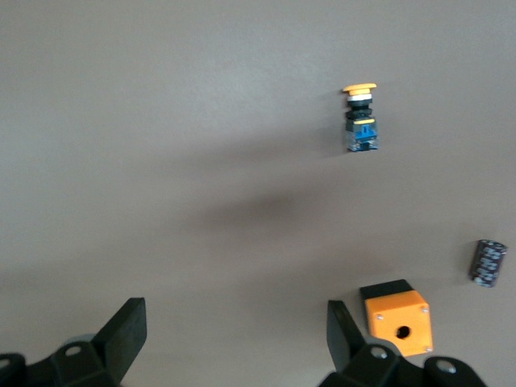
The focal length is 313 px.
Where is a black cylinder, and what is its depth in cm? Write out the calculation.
Pixel: (488, 261)
Endpoints: (479, 284), (493, 241)
Size in the image = √((493 − 479)² + (284 − 241)²) = 45 px
Actual size ≈ 6.6 cm
Distance from the camera = focal length × actual size ÷ size in the image = 313 × 6.6 ÷ 45 = 45.9 cm
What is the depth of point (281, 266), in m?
0.461
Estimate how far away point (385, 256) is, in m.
0.457
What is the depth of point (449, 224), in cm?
44.4
